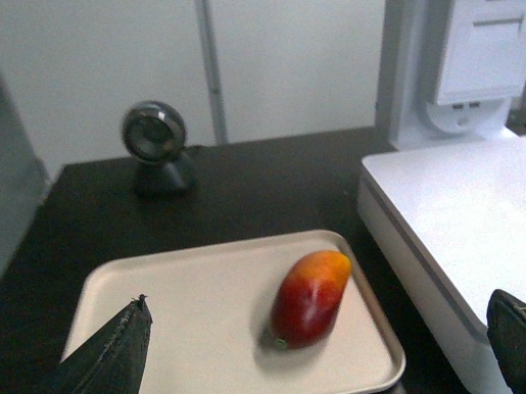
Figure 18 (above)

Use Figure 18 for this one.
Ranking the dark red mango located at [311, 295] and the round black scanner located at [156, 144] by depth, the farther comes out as the round black scanner.
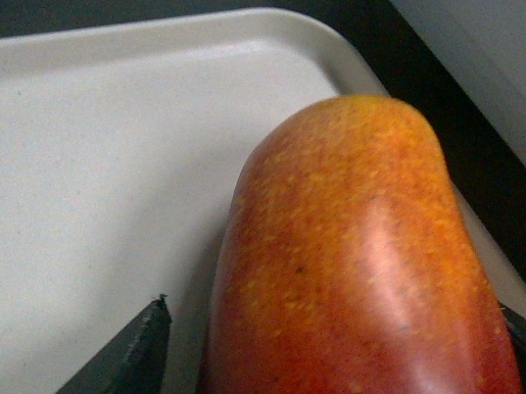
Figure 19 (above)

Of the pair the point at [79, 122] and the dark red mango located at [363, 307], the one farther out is the point at [79, 122].
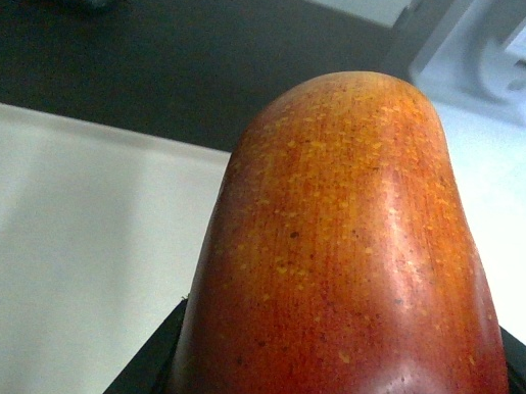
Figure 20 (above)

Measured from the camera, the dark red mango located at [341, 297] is 59 mm away.
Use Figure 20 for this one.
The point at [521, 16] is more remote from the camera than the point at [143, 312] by 67 mm.
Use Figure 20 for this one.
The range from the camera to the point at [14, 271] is 243 mm.
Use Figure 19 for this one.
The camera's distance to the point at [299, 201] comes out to 72 mm.
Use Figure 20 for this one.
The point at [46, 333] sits 226 mm from the camera.
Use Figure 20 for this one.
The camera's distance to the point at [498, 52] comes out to 362 mm.
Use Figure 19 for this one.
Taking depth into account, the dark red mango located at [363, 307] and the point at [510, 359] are 28 mm apart.
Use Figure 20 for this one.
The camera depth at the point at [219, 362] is 60 mm.
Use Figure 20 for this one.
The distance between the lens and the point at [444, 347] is 60 mm.
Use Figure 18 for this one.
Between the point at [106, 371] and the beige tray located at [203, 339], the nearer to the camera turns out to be the point at [106, 371].
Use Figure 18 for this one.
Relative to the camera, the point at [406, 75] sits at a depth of 537 mm.
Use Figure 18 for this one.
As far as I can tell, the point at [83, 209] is 614 mm from the camera.
